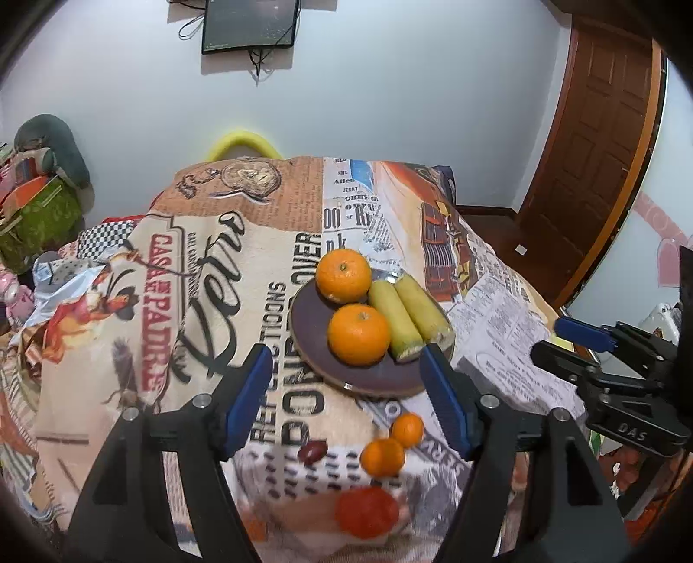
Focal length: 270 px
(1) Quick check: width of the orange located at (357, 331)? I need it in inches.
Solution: 2.4 inches.
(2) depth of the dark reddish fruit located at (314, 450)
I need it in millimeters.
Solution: 190 millimeters.
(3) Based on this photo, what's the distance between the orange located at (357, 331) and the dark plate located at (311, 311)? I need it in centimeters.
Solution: 7.5 centimeters.
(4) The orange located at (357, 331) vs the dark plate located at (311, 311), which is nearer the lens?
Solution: The orange.
